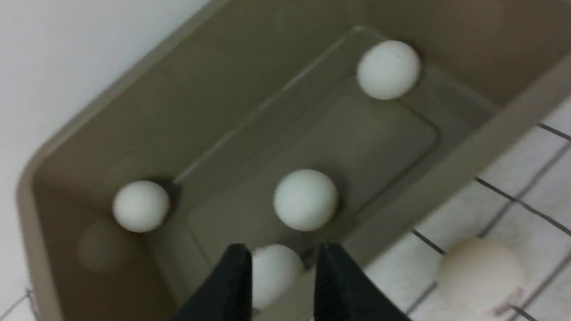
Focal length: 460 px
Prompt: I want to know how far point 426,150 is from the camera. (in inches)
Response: 10 in.

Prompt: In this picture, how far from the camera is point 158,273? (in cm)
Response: 30 cm.

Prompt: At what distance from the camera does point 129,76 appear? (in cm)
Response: 30 cm.

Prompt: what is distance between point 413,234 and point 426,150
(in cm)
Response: 5 cm.

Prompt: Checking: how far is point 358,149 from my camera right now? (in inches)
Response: 11 in.

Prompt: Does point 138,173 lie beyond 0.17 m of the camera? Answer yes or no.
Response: Yes.

